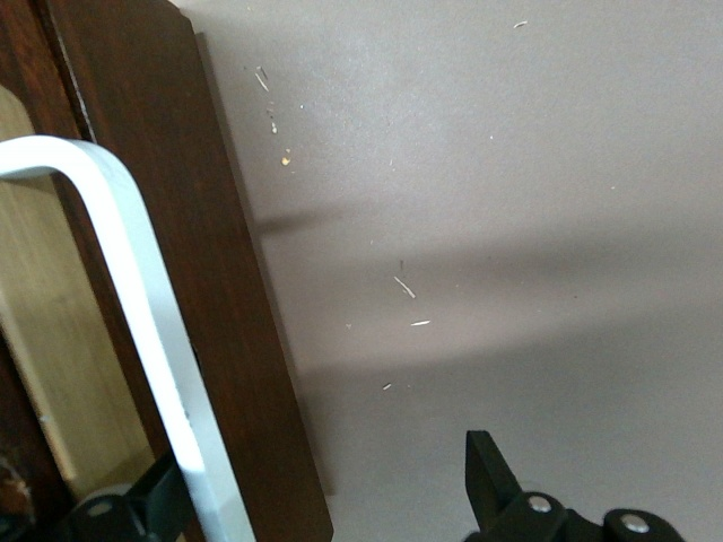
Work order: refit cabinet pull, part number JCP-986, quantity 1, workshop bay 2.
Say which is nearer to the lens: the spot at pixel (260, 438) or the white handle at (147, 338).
The white handle at (147, 338) is nearer.
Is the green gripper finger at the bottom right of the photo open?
The gripper finger there is black, not green.
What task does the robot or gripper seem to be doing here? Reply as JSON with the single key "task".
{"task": "reaching for a handle, perhaps to open or close a door or drawer"}
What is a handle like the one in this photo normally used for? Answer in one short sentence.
It is gripped to pull or push something open or shut.
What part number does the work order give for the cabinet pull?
JCP-986
